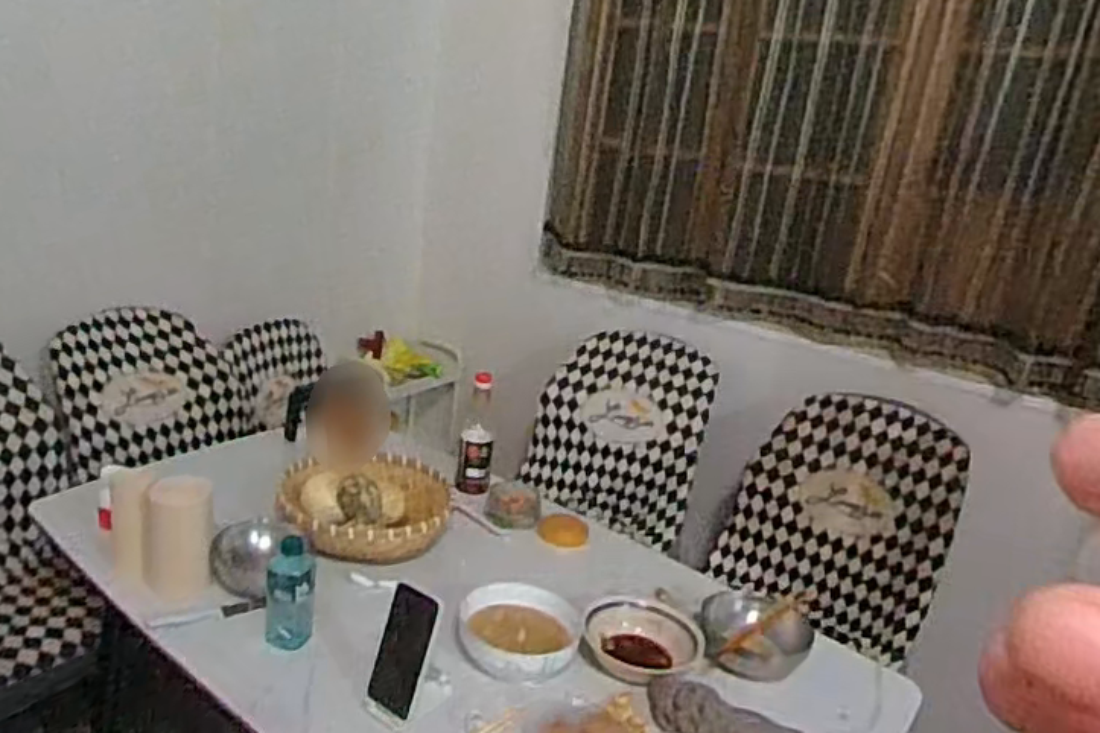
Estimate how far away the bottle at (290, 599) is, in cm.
123.2
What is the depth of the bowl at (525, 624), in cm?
126.0
